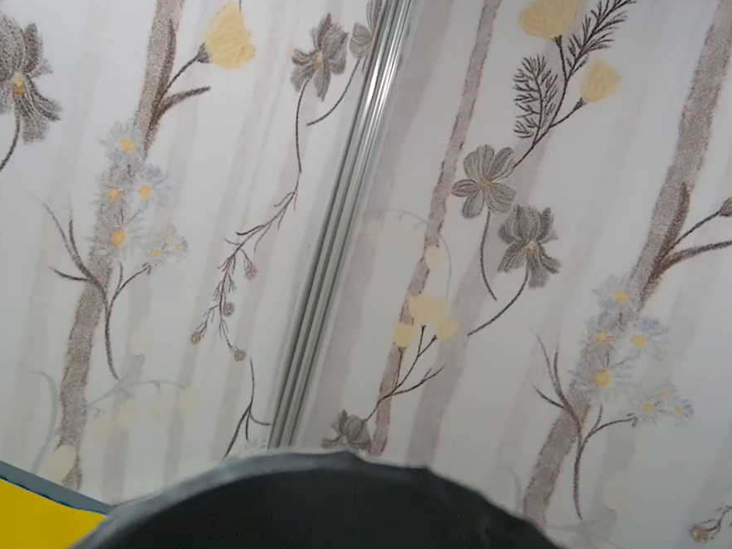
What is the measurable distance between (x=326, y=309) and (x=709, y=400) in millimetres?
545

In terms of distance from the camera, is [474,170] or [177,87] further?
[474,170]

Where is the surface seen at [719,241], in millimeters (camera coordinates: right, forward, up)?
(415, 699, 34)

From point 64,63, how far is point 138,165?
127mm

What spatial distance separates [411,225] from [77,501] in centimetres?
61.3

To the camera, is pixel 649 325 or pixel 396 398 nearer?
pixel 649 325

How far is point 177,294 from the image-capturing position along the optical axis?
0.726 metres

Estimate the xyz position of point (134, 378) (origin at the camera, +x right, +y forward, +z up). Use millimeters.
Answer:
(-305, 695, -129)

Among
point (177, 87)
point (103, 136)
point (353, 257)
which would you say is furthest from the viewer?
point (353, 257)

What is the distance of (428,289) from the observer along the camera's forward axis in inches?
34.14

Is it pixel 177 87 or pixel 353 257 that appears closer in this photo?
pixel 177 87

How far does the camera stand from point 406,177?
2.946 feet

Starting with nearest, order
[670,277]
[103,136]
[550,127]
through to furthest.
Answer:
[103,136]
[670,277]
[550,127]

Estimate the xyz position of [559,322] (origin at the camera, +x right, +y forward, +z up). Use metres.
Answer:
(0.260, 0.774, -0.063)

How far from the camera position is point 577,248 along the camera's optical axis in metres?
0.772

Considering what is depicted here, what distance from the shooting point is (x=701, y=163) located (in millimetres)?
713

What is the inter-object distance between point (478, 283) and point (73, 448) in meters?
0.587

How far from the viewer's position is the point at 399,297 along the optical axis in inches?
34.99

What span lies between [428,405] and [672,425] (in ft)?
1.037

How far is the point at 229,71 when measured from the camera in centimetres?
71.0

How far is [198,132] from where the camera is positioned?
0.695 metres

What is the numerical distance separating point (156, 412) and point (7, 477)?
0.337m

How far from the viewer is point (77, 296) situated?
1.985 feet
